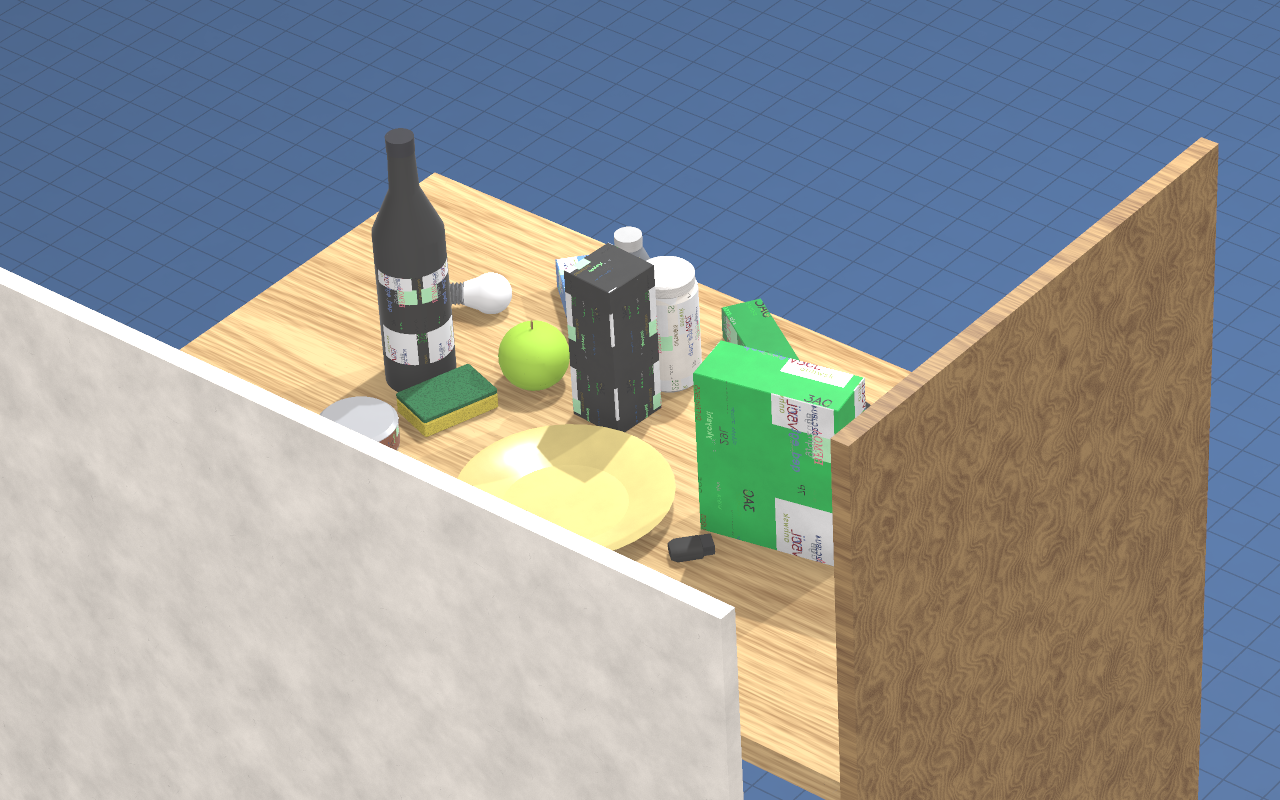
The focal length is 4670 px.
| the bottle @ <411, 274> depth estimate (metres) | 4.82 |
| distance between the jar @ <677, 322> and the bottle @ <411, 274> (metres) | 0.28 |
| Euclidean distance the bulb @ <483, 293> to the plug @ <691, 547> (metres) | 0.48 |
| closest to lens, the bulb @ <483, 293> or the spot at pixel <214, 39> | bulb @ <483, 293> |
